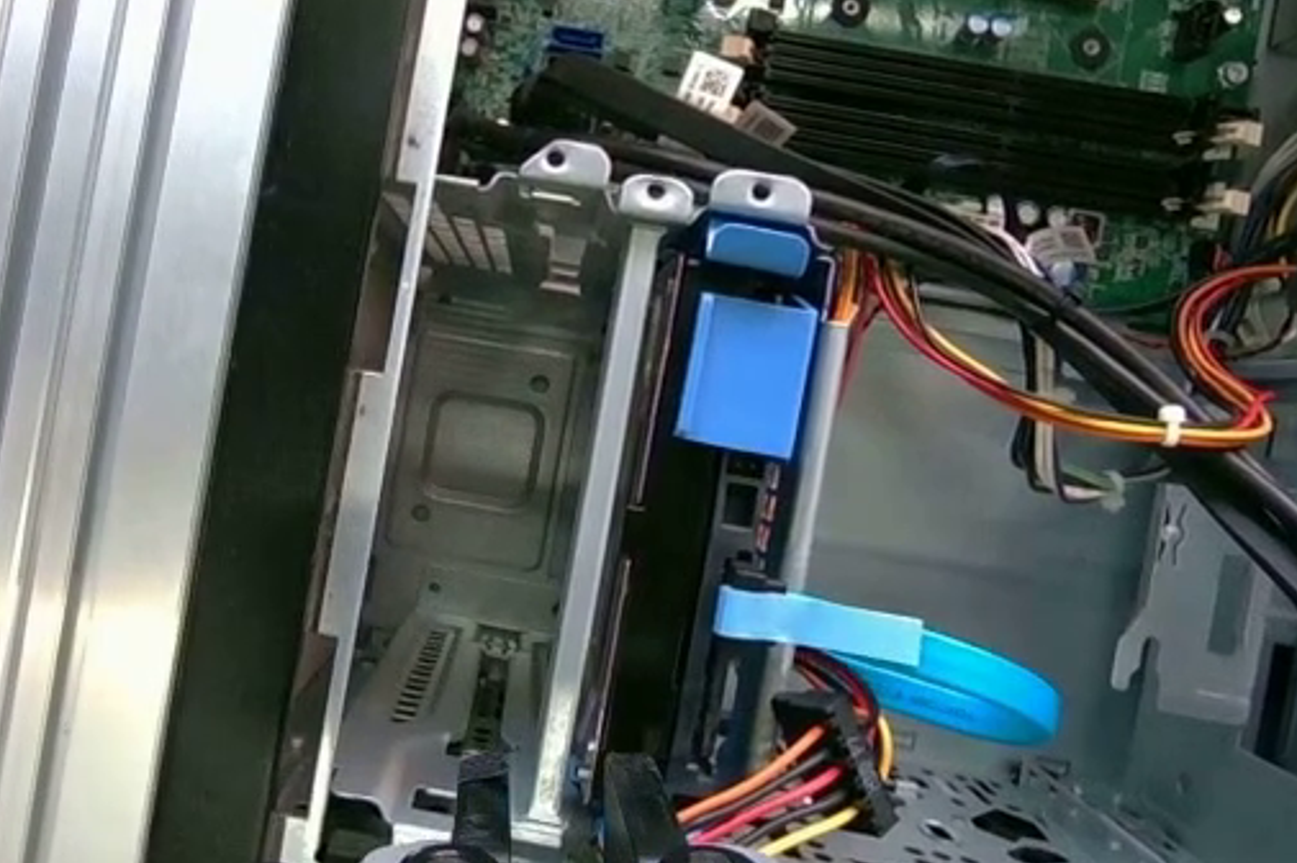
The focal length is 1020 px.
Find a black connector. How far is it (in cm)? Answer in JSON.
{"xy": [797, 712], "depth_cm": 17.7}
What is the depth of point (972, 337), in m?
0.327
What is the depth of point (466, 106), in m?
0.312
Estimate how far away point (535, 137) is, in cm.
26.9
